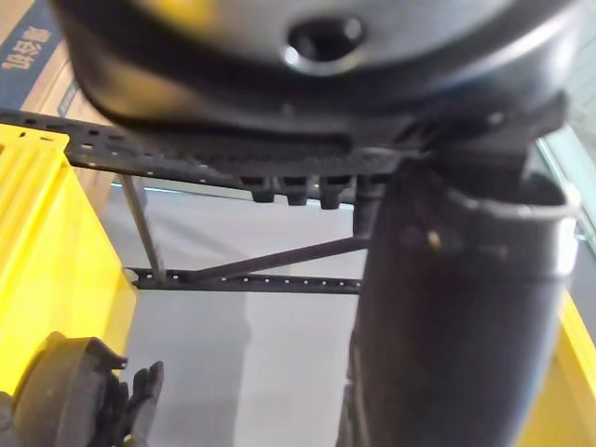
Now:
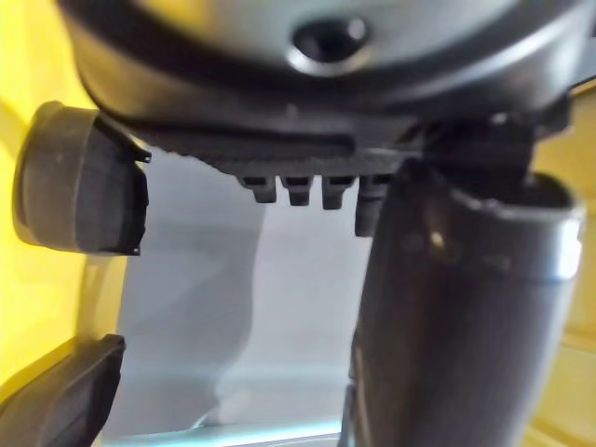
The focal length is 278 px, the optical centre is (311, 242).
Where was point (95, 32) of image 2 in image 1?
on the gripper
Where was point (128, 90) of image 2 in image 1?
on the gripper
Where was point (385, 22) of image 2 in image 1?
moved
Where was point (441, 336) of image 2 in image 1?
on the gripper
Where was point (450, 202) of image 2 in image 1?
on the gripper
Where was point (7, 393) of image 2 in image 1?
out of view
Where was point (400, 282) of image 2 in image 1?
on the gripper
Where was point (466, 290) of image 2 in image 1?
on the gripper
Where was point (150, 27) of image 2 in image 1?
on the gripper
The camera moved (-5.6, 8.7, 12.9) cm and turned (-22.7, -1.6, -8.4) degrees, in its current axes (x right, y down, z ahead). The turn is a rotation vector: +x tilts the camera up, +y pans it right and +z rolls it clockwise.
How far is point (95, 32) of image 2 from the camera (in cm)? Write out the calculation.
Same point in image 1: it moves with the camera, so can't triangulate
Depth ≈ 4.2 cm
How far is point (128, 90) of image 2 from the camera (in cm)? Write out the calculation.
Same point in image 1: it moves with the camera, so can't triangulate
Depth ≈ 4.8 cm
